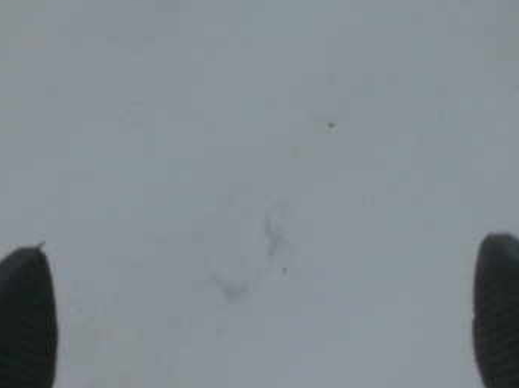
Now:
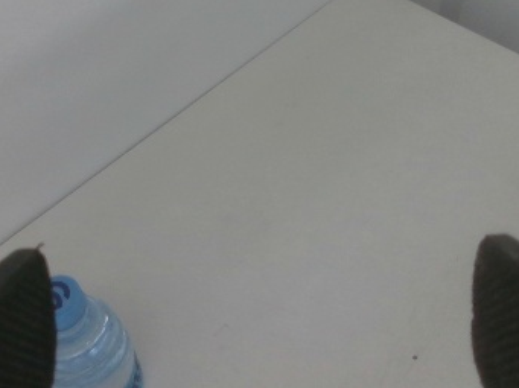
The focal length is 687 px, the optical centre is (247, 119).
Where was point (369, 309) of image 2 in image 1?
[285, 81]
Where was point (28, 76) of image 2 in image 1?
out of view
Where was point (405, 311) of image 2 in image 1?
[322, 81]
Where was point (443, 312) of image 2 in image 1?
[360, 81]
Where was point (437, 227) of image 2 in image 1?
out of view
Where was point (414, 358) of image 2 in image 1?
[330, 125]
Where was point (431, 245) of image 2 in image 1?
[351, 16]
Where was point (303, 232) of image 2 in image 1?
[217, 6]
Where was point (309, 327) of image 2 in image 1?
[224, 101]
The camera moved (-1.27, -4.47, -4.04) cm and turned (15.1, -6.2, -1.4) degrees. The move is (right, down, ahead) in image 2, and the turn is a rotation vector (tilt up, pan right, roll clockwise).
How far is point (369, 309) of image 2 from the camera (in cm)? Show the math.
In image 1: (285, 81)
Lens distortion: small
Corrected for the turn = (285, 81) rotated by (-15.1, 6.2, 1.4) degrees = (361, 267)
Disparity in y = 267 - 309 = -42 px
Pixels from centre = 267 - 119 = 148 px
Depth = (focal length * move down - pixels from centre * move ahead) / disparity = (687 * (-4.47) - 148 * (-4.04)) / (-42) = (-3070.89 - (-597.92)) / (-42) = -2472.97 / (-42) = 58.9 cm
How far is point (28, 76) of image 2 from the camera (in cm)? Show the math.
In image 1: out of view, so can't triangulate
Depth by eye: about 56.9 cm
